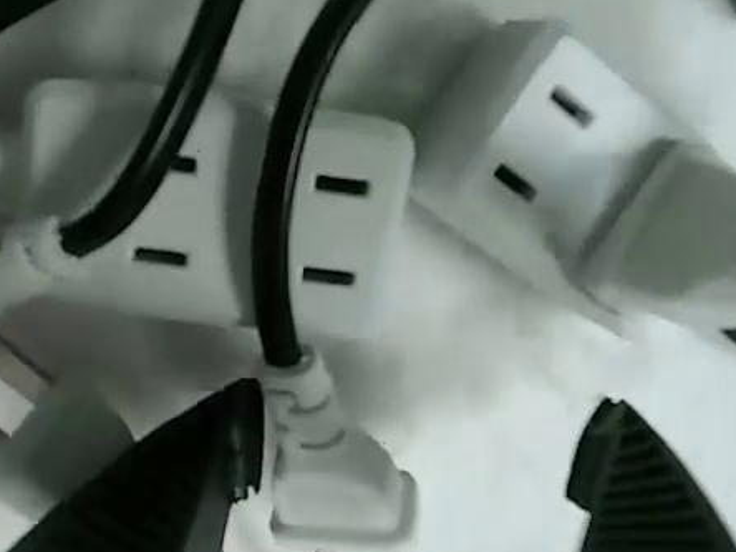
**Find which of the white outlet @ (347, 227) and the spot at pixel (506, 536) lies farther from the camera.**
spot at pixel (506, 536)

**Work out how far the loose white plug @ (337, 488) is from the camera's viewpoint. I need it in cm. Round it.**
11

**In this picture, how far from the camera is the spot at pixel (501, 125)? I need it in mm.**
108

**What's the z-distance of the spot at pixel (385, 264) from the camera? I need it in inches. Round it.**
4

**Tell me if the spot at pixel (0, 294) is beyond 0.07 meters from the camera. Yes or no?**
yes

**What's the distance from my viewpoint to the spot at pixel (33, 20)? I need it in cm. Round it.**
11

